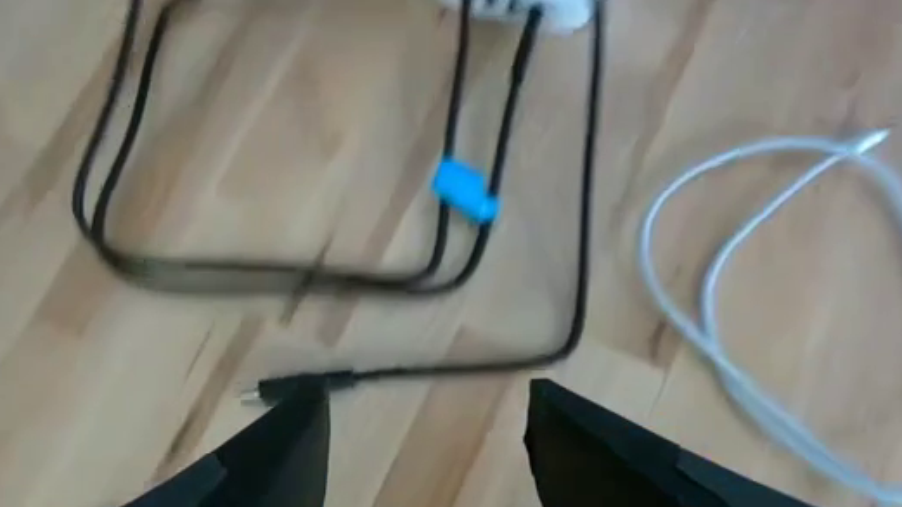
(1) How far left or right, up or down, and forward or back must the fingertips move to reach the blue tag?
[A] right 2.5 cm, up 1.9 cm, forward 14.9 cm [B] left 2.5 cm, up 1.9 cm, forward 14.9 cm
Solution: [A]
